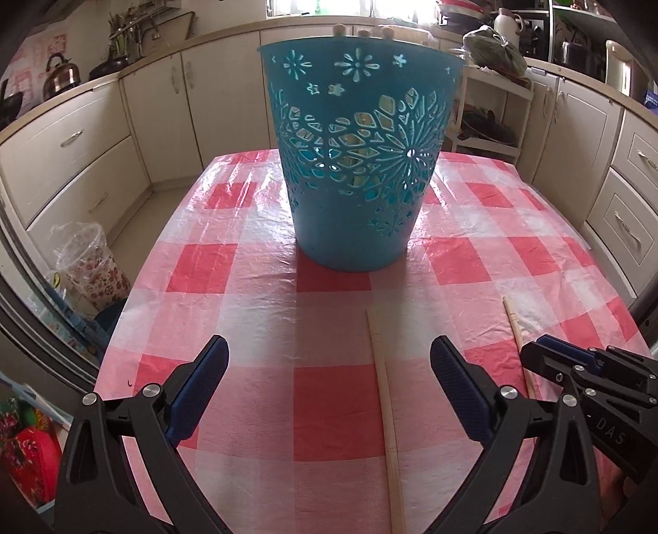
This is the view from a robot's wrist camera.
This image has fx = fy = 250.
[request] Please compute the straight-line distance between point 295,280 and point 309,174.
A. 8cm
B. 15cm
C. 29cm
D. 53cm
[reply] A
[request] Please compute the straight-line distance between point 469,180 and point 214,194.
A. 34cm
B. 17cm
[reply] A
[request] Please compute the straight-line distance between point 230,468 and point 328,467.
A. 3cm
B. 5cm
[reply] B
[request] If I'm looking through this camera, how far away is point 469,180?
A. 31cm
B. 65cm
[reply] A
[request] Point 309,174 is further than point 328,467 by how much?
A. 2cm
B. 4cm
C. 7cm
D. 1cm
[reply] B
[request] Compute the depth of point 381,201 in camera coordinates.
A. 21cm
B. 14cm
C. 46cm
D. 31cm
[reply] B
